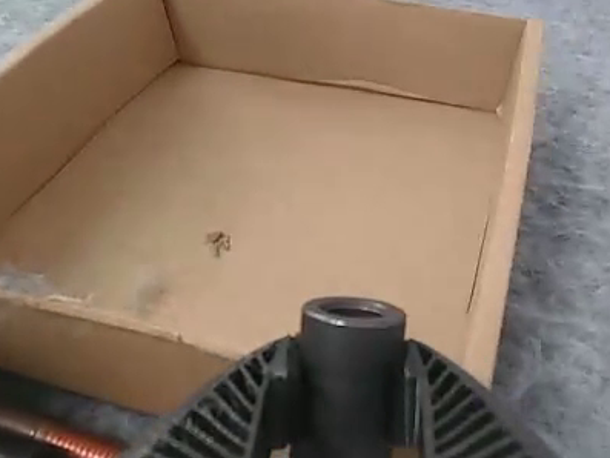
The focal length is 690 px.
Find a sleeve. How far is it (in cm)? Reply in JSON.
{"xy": [346, 437], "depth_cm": 11.2}
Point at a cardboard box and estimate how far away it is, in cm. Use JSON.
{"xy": [344, 45], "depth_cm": 26.2}
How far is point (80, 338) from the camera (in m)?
0.15
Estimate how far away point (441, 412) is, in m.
0.10
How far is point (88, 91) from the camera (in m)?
0.24
